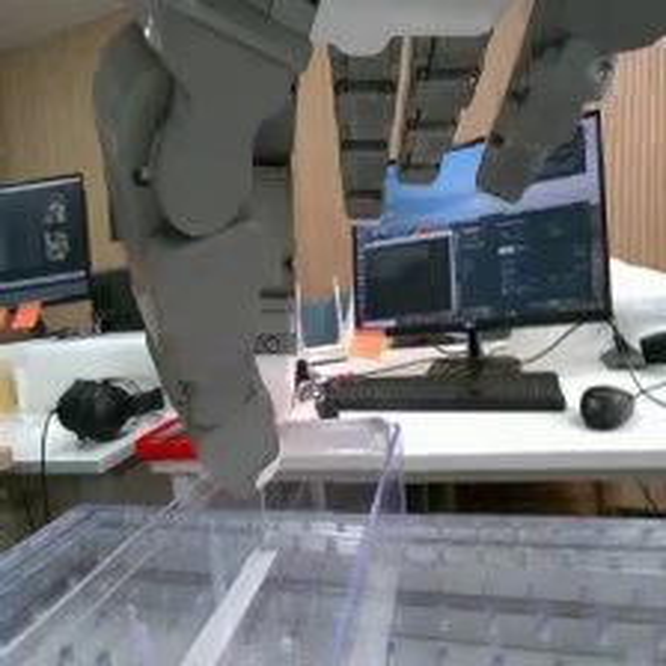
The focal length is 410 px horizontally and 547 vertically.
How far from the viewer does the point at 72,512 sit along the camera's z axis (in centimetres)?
35.8

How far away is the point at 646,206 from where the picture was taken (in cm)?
208.8

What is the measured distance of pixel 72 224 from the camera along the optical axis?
136.4 centimetres

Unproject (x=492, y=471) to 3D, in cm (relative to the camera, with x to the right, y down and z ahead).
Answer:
(21.0, 14.3, 55.2)

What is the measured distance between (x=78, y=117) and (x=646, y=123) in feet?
12.621

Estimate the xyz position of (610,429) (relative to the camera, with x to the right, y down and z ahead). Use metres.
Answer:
(0.381, 0.103, 0.563)

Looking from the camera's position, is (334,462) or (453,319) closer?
(334,462)

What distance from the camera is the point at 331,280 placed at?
281.8 cm

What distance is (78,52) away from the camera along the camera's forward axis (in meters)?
3.166

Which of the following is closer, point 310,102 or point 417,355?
point 417,355

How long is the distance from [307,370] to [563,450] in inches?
23.73

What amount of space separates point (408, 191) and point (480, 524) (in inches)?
30.31

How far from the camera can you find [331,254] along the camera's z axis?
2.805 m

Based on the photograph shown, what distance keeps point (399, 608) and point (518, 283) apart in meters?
0.756

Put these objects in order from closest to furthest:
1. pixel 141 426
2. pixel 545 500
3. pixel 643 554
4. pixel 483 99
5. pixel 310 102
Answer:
pixel 643 554
pixel 141 426
pixel 545 500
pixel 483 99
pixel 310 102

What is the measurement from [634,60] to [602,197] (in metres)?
1.793

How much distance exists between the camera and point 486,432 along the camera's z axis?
24.05 inches

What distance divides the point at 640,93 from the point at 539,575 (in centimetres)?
253.4

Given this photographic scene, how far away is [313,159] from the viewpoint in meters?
2.797

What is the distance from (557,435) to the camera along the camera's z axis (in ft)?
1.868

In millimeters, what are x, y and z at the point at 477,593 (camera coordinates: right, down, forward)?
(76, 108, 221)

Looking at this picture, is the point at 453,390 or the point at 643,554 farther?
the point at 453,390

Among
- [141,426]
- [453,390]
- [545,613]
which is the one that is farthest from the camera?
[141,426]
